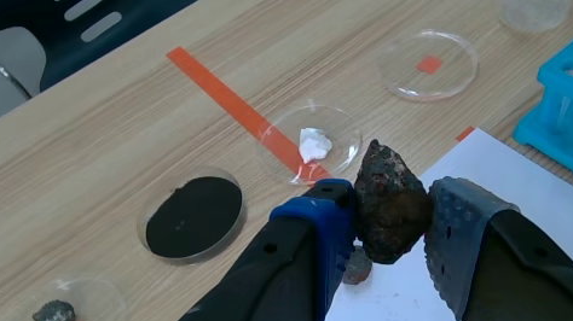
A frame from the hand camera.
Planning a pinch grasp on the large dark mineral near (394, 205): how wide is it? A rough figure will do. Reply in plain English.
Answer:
Edge to edge, the large dark mineral near (394, 205) spans 2 cm.
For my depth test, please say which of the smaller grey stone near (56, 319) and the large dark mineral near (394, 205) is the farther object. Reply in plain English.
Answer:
Between the smaller grey stone near (56, 319) and the large dark mineral near (394, 205), the one lying at greater depth is the smaller grey stone.
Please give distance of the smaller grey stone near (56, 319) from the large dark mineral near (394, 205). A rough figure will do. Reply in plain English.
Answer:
The distance separating the smaller grey stone near (56, 319) and the large dark mineral near (394, 205) is roughly 31 cm.
